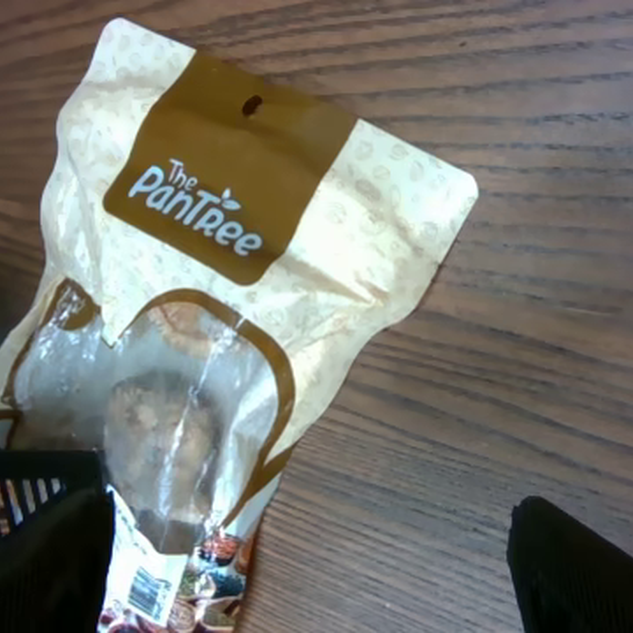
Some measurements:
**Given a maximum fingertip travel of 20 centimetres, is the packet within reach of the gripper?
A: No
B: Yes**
B

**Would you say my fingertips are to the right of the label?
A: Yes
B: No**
A

